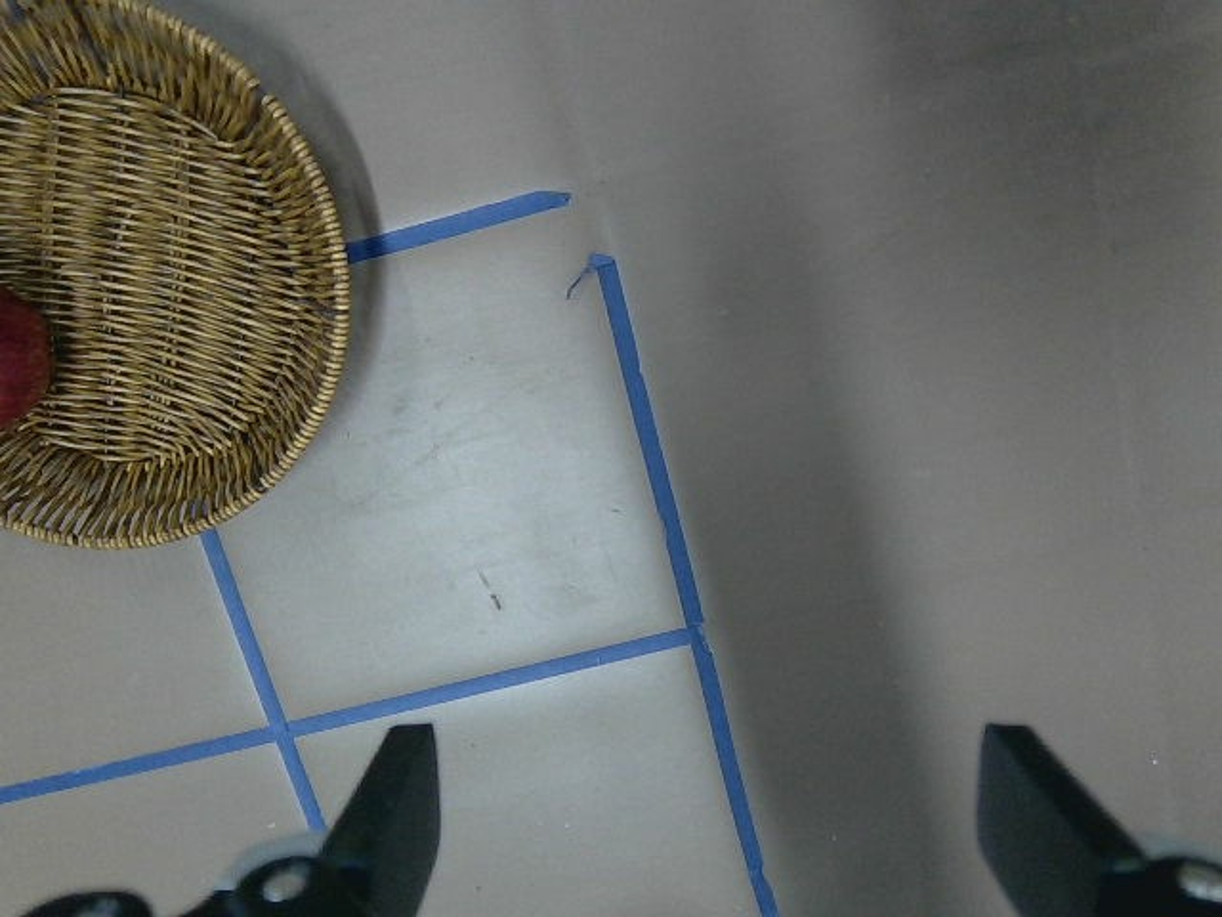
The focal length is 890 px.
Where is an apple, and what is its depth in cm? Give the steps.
Pixel: (23, 325)
Edges: (25, 302), (25, 413)
Size in the image = 413 - 302 = 111 px
Actual size ≈ 5.1 cm
Depth = focal length · actual size / size in the image = 890 · 5.1 / 111 = 40.9 cm
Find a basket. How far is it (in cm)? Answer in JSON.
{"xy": [172, 237], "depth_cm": 41.7}
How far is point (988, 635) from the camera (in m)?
0.471
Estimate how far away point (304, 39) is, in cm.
40.1
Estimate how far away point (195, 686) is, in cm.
48.0
